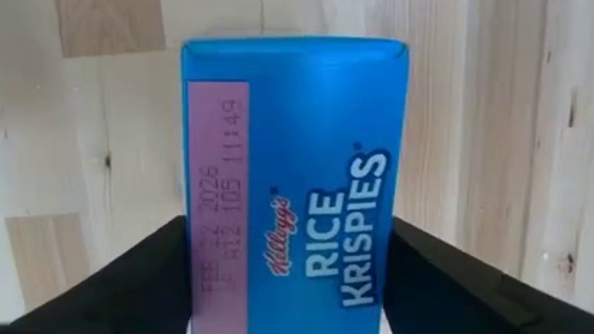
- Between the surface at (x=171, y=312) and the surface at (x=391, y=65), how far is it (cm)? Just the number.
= 6.1
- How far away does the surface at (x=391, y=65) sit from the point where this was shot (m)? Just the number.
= 0.087
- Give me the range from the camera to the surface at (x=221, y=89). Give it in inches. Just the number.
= 3.3
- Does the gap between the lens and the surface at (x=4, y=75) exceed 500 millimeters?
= no
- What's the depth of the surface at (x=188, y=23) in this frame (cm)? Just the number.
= 19.3
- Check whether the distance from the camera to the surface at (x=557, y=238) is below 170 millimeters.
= no
